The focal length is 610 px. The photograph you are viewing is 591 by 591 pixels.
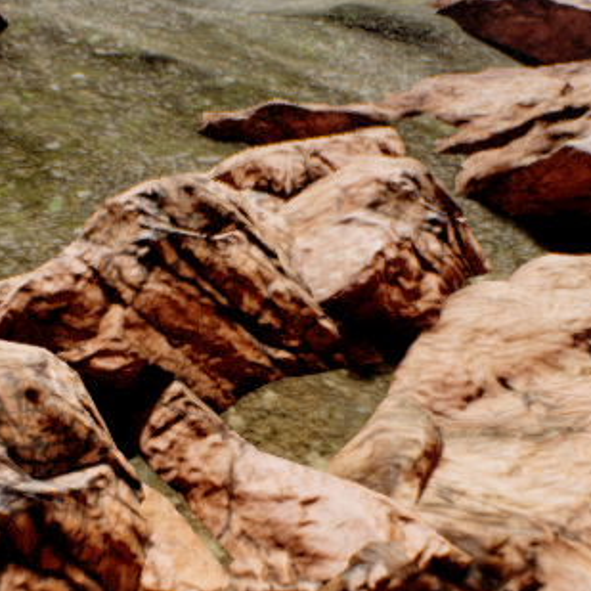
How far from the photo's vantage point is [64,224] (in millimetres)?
38297

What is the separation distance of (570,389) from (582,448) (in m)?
5.64

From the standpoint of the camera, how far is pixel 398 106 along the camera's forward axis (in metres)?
64.5

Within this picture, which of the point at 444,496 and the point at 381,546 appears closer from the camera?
the point at 381,546

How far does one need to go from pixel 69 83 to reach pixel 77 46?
769cm

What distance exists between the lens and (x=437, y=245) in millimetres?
37784

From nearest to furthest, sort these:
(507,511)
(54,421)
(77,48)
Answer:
1. (54,421)
2. (507,511)
3. (77,48)

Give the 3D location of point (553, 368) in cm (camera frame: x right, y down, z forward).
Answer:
(1286, 395, 3309)

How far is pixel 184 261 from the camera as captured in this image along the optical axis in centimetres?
2930

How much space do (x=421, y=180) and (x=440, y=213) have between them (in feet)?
11.7

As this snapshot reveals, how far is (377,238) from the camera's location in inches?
1385

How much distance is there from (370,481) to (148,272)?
13574 millimetres

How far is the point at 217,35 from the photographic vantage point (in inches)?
2944

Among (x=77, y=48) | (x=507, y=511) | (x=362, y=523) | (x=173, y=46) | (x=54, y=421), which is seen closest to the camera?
(x=54, y=421)

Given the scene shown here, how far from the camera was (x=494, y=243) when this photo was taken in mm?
47476

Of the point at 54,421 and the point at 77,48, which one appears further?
the point at 77,48

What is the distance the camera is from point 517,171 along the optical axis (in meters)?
51.3

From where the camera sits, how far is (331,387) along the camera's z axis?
3086 cm

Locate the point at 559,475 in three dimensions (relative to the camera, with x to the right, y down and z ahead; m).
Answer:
(10.28, 7.25, 25.08)

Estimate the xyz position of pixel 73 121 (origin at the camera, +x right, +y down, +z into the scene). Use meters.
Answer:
(-18.12, -13.83, 50.31)

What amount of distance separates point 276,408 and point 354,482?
5.85 meters

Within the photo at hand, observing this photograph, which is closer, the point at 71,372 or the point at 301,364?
the point at 71,372

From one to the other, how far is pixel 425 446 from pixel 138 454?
12.1m
